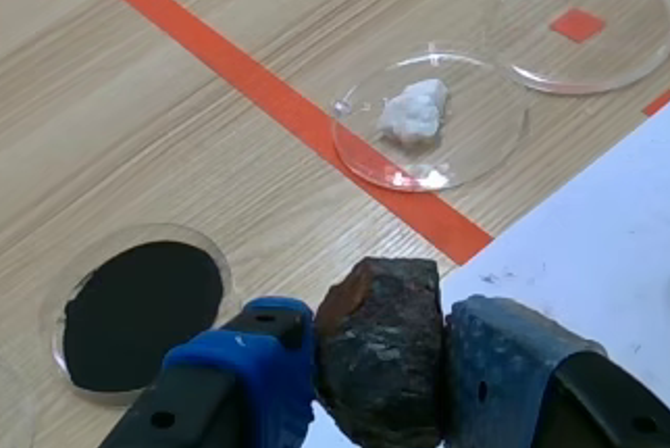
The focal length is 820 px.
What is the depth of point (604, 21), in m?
0.398
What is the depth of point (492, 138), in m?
0.371
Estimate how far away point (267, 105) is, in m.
0.415
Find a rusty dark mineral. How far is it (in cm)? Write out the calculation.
Pixel: (385, 342)
Opposite edges: (317, 357), (442, 357)
Size in the image = 442 - 317 = 125 px
Physical size: about 2.2 cm
Distance = focal length * physical size / size in the image = 820 * 2.2 / 125 = 14.4 cm
